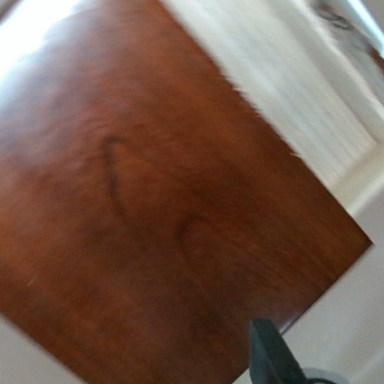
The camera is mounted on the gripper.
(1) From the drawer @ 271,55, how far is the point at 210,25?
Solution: around 88 millimetres
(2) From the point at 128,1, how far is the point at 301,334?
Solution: around 525 millimetres
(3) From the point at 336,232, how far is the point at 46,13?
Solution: around 290 millimetres
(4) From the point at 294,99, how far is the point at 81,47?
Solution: around 344 millimetres
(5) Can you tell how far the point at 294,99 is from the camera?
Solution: around 573 millimetres
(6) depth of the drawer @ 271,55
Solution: around 553 millimetres
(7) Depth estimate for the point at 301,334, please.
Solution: around 648 millimetres
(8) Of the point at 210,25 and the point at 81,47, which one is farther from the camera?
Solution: the point at 210,25
